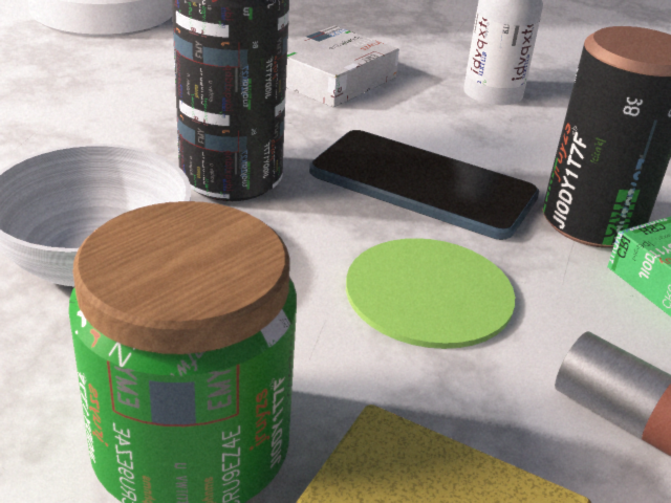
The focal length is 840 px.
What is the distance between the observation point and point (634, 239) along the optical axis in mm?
486

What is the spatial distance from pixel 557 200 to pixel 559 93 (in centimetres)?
22.1

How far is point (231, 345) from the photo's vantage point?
0.296 metres

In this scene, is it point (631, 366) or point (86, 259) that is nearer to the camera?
point (86, 259)

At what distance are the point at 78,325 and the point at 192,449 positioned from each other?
0.062m

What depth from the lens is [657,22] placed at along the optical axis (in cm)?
88.3

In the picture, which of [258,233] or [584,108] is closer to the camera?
[258,233]

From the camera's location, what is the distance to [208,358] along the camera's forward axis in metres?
0.292

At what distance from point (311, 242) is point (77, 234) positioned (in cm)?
13.8

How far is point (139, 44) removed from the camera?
0.737m

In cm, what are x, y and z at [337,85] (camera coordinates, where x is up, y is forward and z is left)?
(12.9, 65.1, -0.1)

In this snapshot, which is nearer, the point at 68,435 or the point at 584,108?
the point at 68,435

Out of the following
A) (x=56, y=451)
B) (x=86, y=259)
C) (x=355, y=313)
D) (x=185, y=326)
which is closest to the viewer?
(x=185, y=326)

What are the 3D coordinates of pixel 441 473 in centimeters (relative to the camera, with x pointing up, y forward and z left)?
(-8.8, 33.2, -4.2)

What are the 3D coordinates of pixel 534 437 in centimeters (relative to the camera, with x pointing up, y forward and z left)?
(-8.7, 39.1, -9.3)

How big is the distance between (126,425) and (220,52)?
0.797 ft

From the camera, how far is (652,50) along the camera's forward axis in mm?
472

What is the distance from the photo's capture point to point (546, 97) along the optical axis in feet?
2.316

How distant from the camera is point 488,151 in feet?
2.035

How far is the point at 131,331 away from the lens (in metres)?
0.285

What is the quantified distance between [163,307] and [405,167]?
317 mm

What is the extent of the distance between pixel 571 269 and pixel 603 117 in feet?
0.301

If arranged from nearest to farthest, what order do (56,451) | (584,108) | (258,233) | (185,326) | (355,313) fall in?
(185,326)
(258,233)
(56,451)
(355,313)
(584,108)
